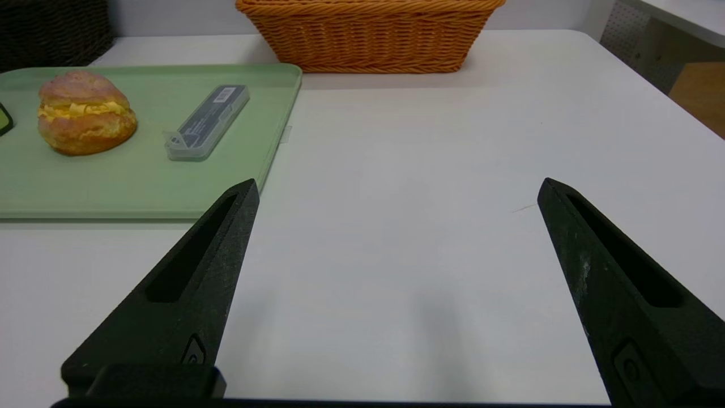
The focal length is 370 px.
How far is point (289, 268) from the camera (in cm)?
23.5
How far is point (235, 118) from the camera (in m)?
0.374
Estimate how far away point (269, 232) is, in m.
0.259
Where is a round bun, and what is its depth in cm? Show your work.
Position in the image: (86, 117)
Edge pixels: (67, 73), (98, 152)
Span in the image = √((98 - 67)² + (152 - 73)²) = 85 px
Real span ≈ 7.0 cm
Depth = focal length · real span / span in the image = 370 · 7.0 / 85 = 30.5 cm
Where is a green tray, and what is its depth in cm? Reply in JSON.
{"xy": [122, 183], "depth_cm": 30.2}
